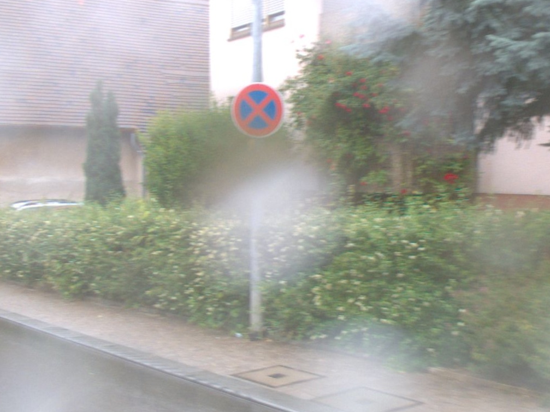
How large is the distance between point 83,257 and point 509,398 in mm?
9296

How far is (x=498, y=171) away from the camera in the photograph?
1752 cm

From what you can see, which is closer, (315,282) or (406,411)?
(406,411)

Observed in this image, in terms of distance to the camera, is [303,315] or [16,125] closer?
[303,315]

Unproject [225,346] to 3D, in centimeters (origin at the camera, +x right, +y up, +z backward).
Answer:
(-54, -149, -991)

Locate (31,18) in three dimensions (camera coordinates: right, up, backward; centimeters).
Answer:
(-851, 626, -3188)

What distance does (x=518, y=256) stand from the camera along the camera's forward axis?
7.38 meters

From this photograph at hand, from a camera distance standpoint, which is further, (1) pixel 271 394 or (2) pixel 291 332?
(2) pixel 291 332

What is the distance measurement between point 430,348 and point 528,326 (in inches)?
53.9

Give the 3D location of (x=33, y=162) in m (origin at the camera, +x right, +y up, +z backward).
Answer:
(-7.75, 1.33, -29.25)

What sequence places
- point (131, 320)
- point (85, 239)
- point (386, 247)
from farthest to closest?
point (85, 239), point (131, 320), point (386, 247)

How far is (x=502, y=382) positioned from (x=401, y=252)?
151 cm

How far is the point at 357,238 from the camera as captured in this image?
8568 mm

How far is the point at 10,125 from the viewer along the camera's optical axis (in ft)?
92.9

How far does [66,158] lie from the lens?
29.8 m

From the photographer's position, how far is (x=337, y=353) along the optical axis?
350 inches

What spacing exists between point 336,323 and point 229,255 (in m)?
2.02

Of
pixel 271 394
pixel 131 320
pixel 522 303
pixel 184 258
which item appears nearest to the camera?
pixel 522 303

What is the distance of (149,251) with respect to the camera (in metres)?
12.5

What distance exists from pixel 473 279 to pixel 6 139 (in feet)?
78.1

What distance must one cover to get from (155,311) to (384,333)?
5.27 metres

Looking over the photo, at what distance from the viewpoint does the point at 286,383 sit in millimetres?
7855

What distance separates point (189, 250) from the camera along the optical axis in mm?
11664
